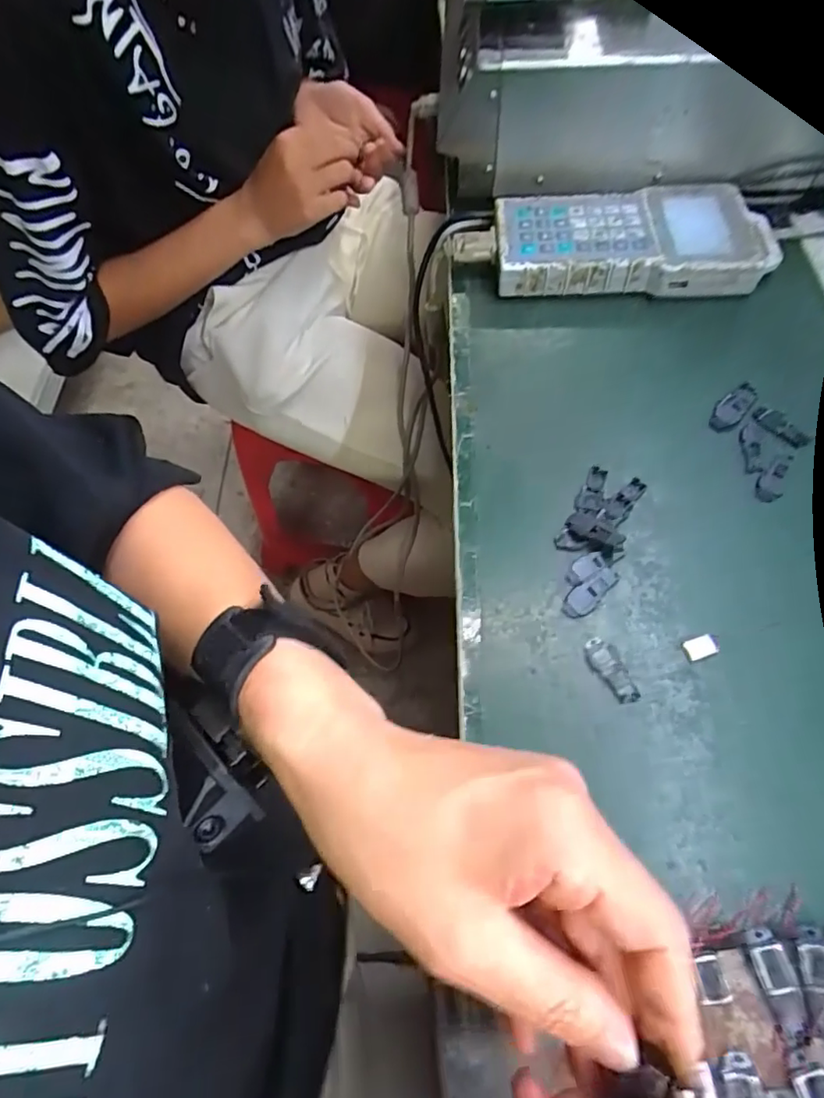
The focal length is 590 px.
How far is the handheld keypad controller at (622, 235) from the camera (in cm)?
49.3
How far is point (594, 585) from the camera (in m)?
0.36
